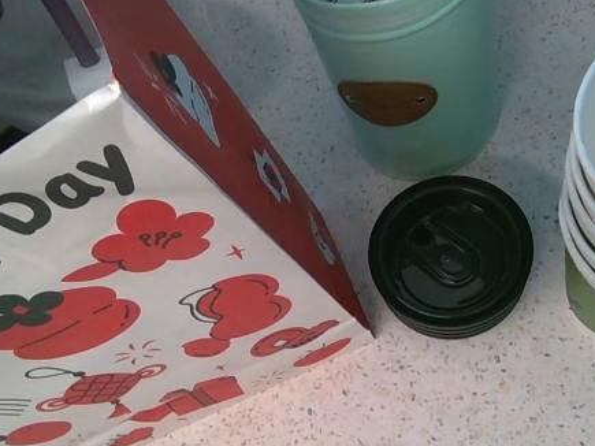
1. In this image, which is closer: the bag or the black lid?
bag
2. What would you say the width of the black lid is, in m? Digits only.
0.089
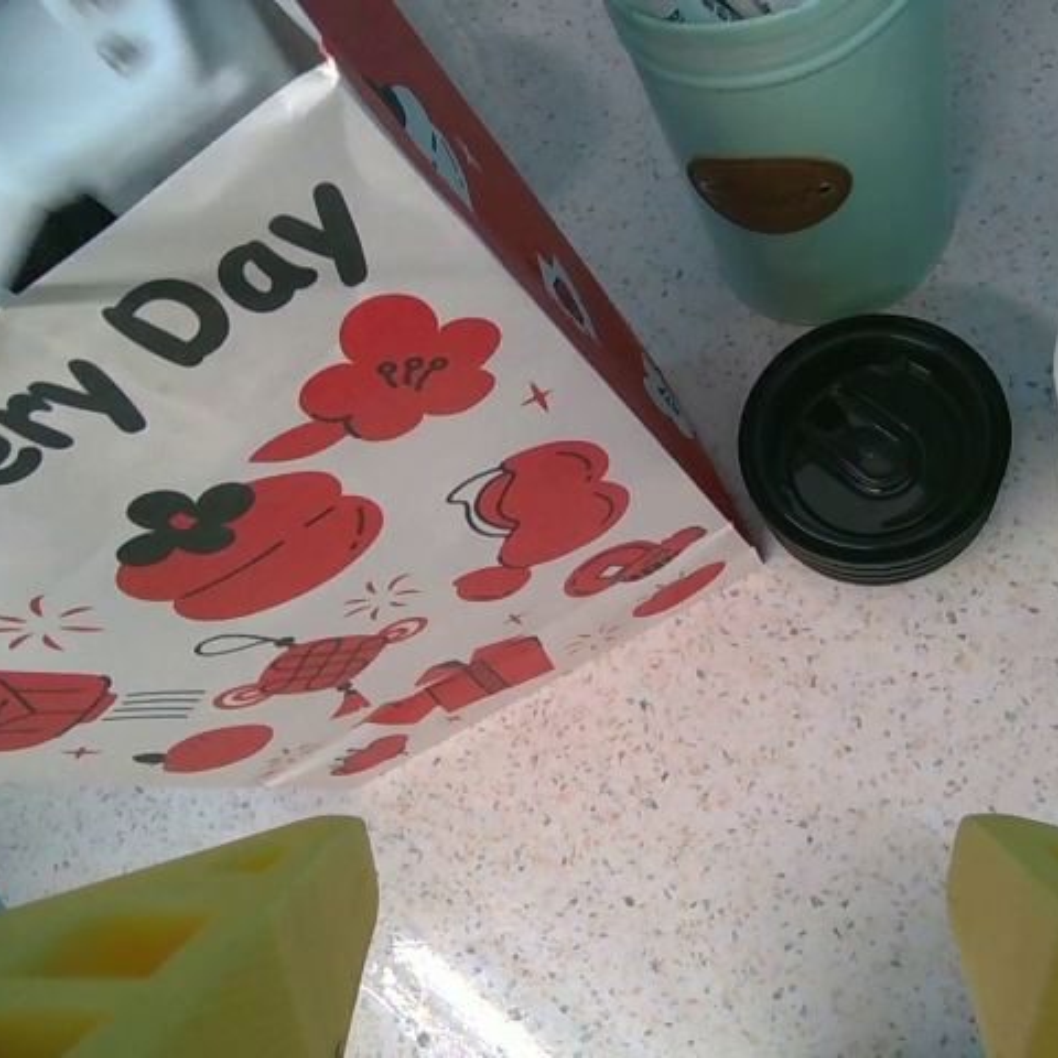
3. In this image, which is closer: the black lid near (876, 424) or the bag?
bag
